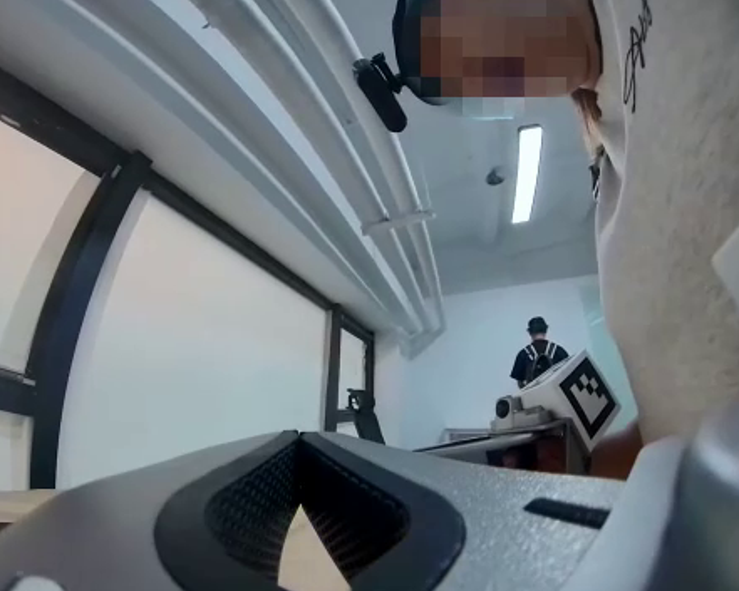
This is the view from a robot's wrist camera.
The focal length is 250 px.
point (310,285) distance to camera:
174.1 cm.
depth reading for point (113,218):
52.7 cm.
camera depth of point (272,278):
142.4 cm.
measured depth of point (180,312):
82.4 cm.
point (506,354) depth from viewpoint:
311.5 cm.
